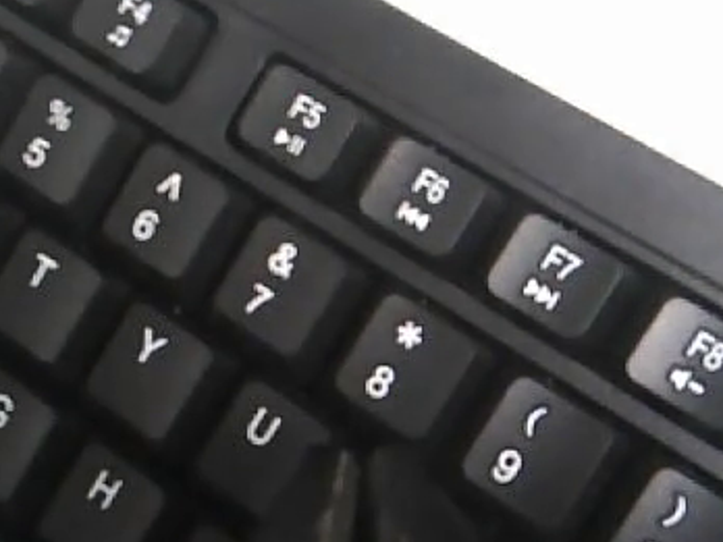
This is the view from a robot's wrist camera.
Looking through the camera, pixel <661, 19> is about 15 centimeters away.
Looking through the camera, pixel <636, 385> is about 12 centimeters away.
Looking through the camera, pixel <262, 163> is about 14 centimeters away.
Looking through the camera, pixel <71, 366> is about 14 centimeters away.
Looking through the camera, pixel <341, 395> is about 13 centimeters away.
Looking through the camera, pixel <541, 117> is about 13 centimeters away.
